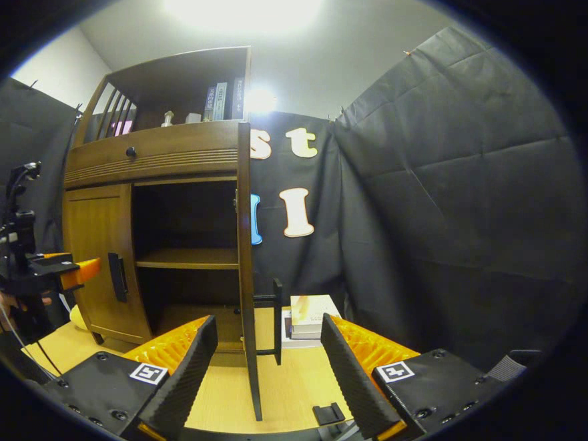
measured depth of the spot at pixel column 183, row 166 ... 41.3 centimeters.
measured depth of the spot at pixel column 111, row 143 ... 37.7 centimeters.
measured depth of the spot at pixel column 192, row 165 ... 41.7 centimeters.
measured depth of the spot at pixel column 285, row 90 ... 128.8 centimeters.
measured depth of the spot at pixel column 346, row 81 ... 116.2 centimeters.
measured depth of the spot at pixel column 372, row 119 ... 91.5 centimeters.
